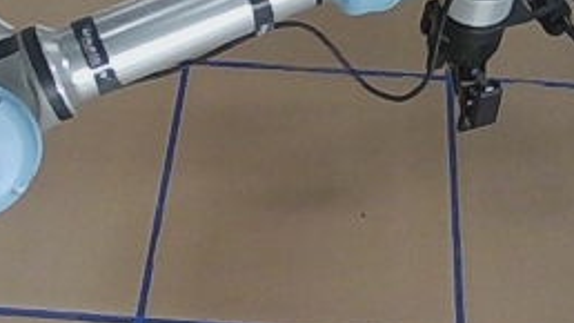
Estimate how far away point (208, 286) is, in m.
1.049
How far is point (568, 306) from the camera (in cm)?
103.5
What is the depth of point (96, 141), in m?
1.173
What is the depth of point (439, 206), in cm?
111.6
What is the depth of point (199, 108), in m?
1.206
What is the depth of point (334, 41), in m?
1.276
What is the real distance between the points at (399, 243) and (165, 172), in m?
0.335
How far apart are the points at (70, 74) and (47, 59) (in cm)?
2.4
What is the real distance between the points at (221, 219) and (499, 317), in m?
0.380
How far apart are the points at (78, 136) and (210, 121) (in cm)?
18.8
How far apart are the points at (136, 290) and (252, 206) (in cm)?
18.7
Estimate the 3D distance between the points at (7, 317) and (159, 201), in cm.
23.7
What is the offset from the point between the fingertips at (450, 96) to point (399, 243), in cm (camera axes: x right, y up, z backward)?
-4.7, -19.5, -10.7
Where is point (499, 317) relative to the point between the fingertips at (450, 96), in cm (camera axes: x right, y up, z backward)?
7.1, -27.6, -5.0
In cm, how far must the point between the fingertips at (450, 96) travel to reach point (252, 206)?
31.6
